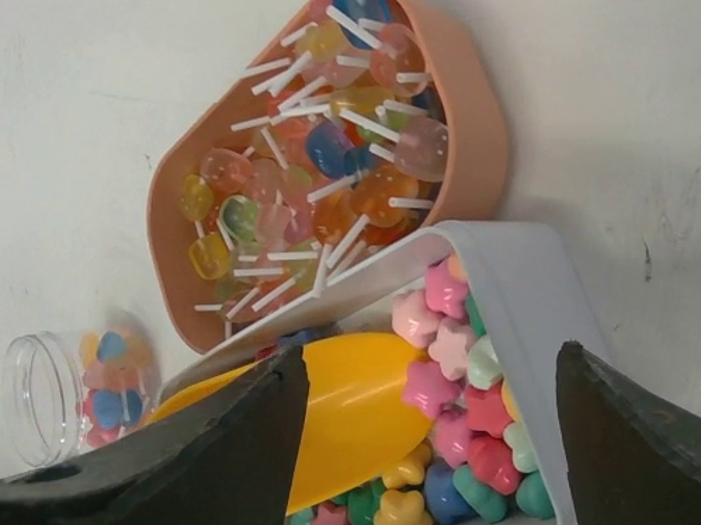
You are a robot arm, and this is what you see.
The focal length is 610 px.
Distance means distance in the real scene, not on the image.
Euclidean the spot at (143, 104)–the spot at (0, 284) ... 12 inches.
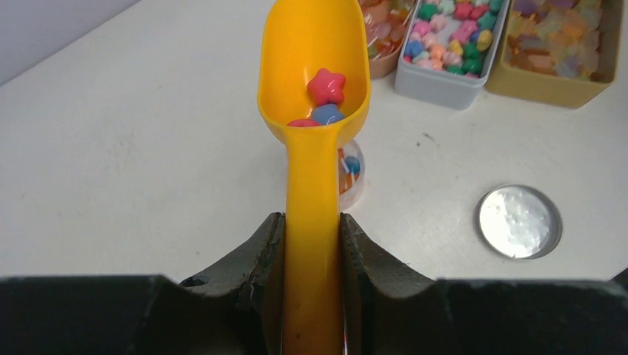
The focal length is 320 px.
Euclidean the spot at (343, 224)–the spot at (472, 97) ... 13 inches.
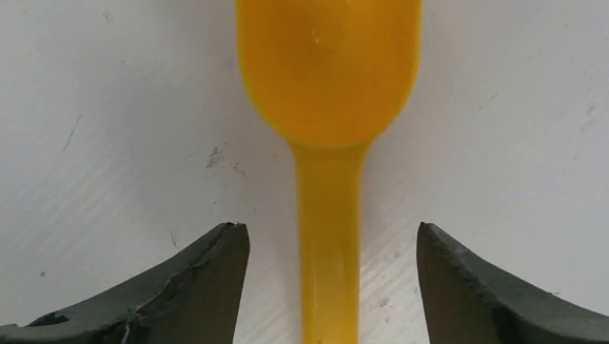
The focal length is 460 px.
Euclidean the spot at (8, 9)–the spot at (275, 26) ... 4 inches.
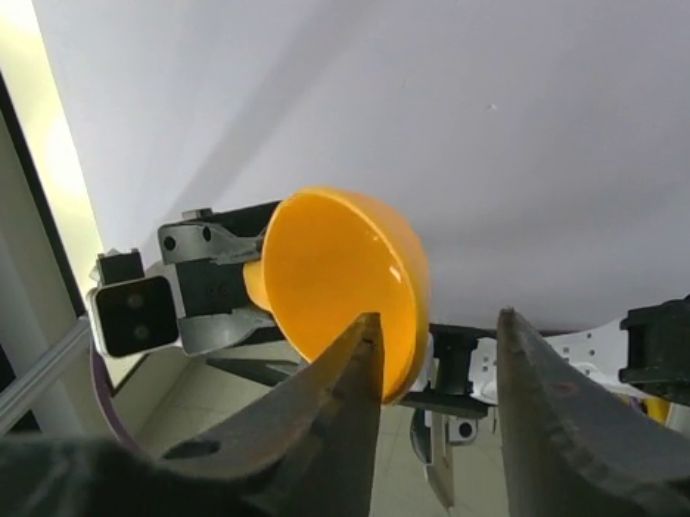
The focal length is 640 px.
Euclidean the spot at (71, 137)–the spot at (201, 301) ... 28 inches.
